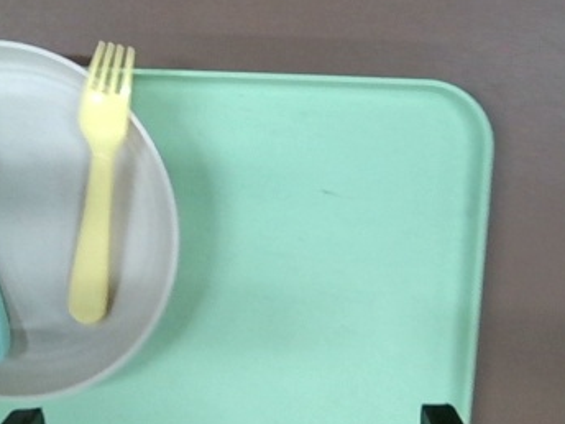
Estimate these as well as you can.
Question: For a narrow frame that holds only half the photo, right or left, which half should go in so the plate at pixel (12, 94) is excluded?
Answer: right

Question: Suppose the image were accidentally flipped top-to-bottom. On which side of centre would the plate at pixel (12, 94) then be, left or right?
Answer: left

